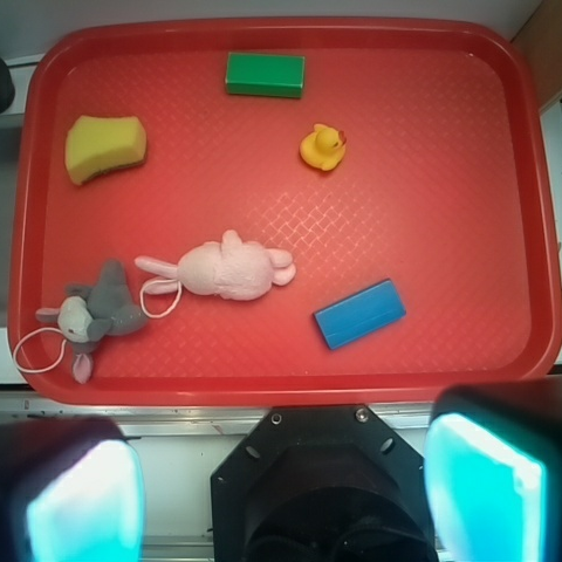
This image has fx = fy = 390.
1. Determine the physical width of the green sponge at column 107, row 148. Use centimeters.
4.0 centimeters.
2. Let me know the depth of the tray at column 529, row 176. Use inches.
11.6 inches.
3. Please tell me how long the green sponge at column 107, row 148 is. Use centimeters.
5.9 centimeters.
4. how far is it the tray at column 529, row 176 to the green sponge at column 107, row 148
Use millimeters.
322 millimeters.
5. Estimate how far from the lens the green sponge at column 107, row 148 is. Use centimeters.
27.3 centimeters.
